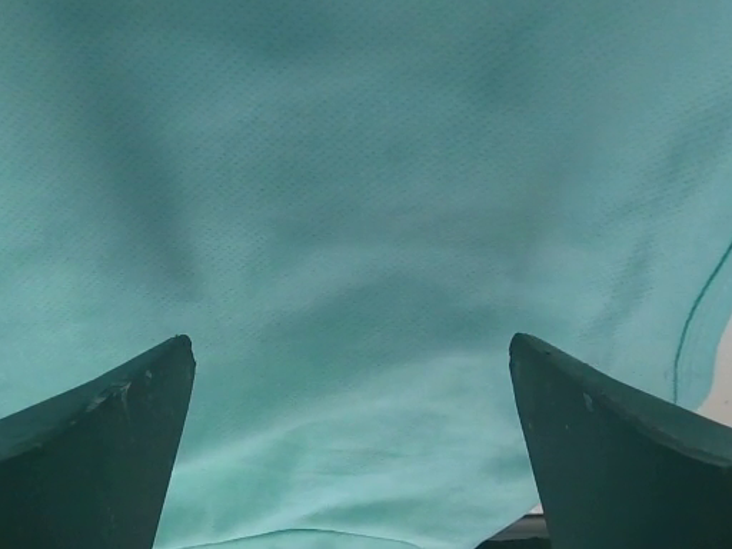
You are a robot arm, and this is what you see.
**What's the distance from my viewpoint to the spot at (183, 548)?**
about 25.1 cm

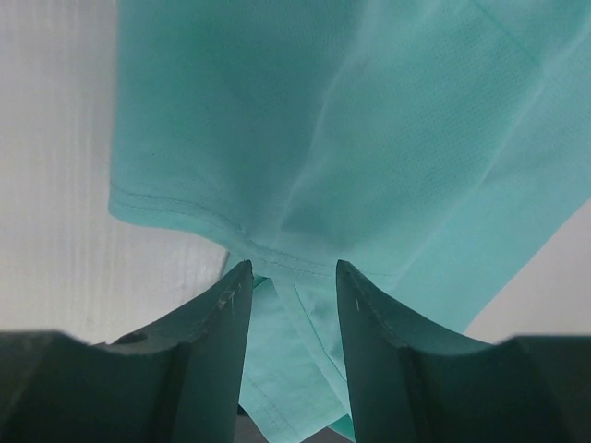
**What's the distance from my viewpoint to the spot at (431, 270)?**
about 20.6 cm

